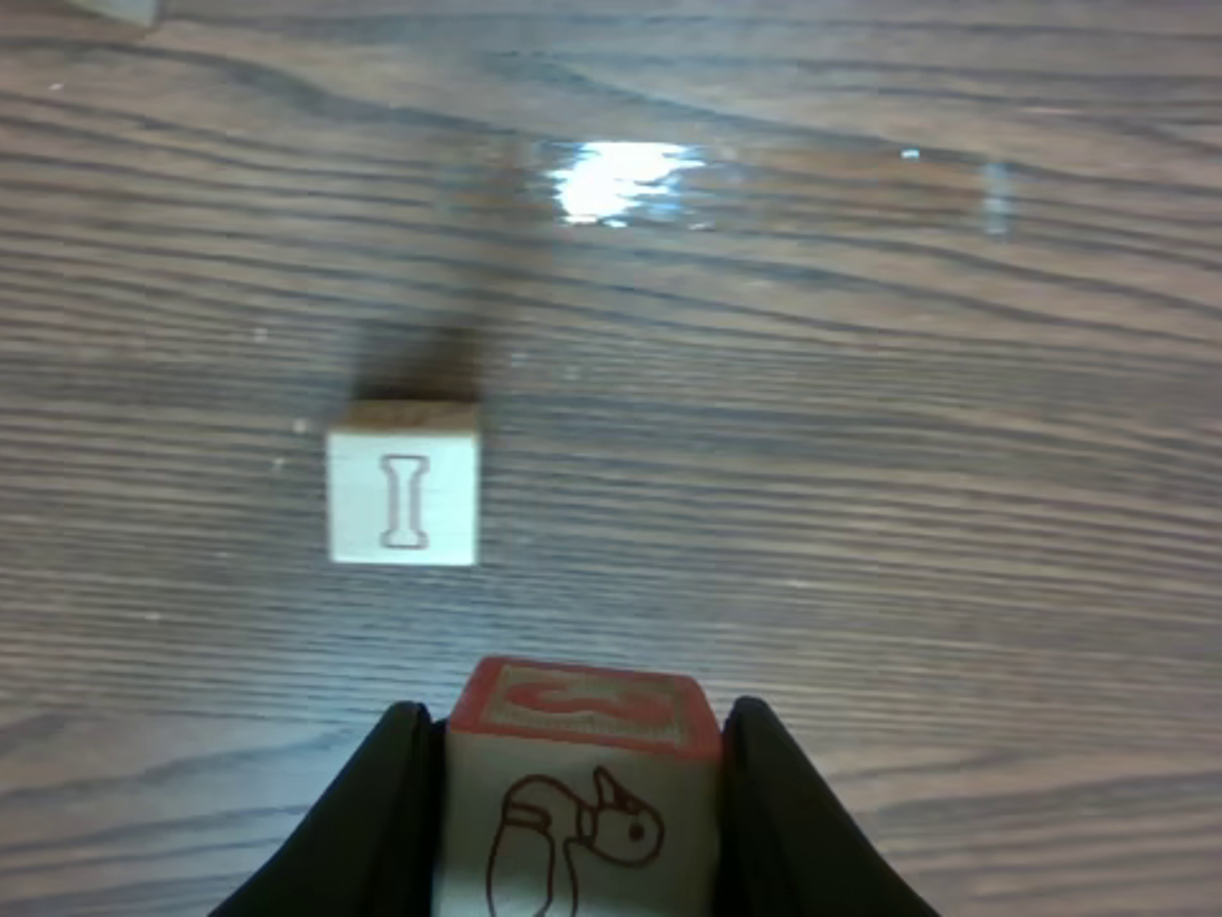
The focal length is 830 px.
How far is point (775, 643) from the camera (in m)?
0.217
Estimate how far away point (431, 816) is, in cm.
8.2
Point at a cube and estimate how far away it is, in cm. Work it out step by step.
Pixel: (584, 747)
Endpoints: (447, 786), (717, 793)
Apparent size = √((717 − 447)² + (793 − 786)²) = 270 px
Physical size ≈ 2.7 cm
Distance from the camera = focal length × physical size / apparent size = 830 × 2.7 / 270 = 8.3 cm
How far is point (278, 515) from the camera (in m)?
0.200
